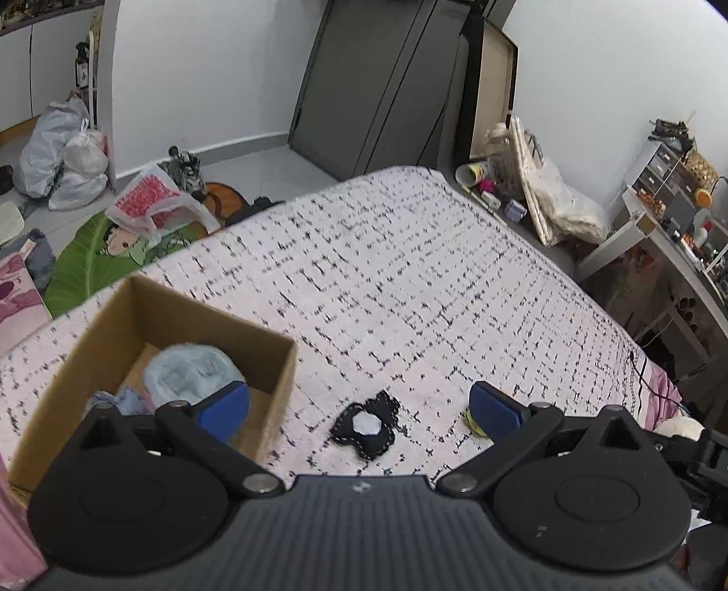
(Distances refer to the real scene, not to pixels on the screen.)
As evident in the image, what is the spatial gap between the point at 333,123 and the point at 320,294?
1.292 m

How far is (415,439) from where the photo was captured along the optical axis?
31.7 cm

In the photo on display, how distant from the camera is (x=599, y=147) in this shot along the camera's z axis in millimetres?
791

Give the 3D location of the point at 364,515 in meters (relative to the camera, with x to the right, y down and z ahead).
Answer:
(0.001, 0.037, 0.052)

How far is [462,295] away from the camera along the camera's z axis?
1.579ft

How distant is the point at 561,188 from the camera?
780 millimetres

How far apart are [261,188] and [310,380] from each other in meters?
1.174

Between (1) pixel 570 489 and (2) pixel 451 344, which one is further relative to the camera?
(2) pixel 451 344

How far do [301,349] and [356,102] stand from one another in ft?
4.283

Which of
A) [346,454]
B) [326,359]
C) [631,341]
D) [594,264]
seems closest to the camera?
[346,454]

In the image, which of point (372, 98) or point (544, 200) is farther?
point (372, 98)

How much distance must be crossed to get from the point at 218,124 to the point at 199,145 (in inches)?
4.70

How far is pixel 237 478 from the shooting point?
60mm

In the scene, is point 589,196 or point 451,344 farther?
point 589,196

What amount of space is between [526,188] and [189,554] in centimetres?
91.2

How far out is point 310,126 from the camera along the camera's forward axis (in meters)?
1.488

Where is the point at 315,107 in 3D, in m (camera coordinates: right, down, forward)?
(-0.219, -0.941, 1.419)

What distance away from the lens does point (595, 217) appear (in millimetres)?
720

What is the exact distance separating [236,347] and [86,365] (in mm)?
127

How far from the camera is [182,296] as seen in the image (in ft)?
0.779

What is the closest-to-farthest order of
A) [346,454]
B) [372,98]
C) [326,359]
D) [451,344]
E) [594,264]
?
[346,454]
[326,359]
[451,344]
[594,264]
[372,98]

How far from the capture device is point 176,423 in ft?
0.257

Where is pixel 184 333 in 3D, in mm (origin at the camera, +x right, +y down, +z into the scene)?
(-150, 25, 260)
